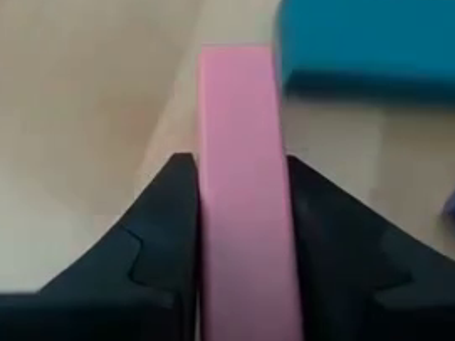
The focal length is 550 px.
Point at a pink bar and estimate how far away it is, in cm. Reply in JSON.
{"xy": [251, 303], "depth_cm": 7.4}
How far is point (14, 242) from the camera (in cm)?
10.1
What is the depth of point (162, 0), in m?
0.127
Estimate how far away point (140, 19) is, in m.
0.124
